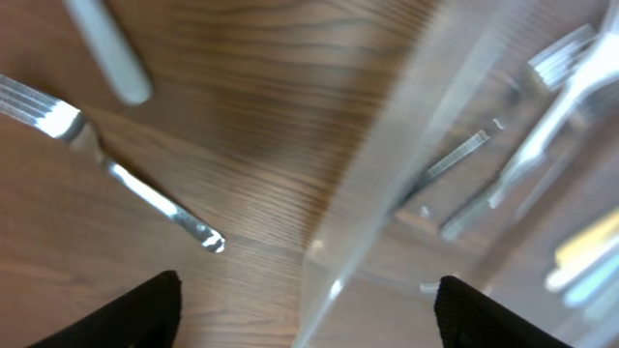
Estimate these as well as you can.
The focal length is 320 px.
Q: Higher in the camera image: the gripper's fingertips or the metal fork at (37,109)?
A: In the camera image, the metal fork at (37,109) appears higher than the gripper's fingertips.
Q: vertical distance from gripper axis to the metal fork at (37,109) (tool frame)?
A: Seen from the wrist camera, the metal fork at (37,109) sits off the gripper axis vertically, at 0.7 inches up.
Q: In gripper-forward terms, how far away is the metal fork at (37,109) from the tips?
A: Along where the gripper points, the separation between its tips and the metal fork at (37,109) is 5.6 inches.
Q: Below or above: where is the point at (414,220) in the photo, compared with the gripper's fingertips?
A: The point at (414,220) appears above the gripper's fingertips in the photo.
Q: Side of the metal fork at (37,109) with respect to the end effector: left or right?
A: To grasp the metal fork at (37,109), the jaws have to slide left.
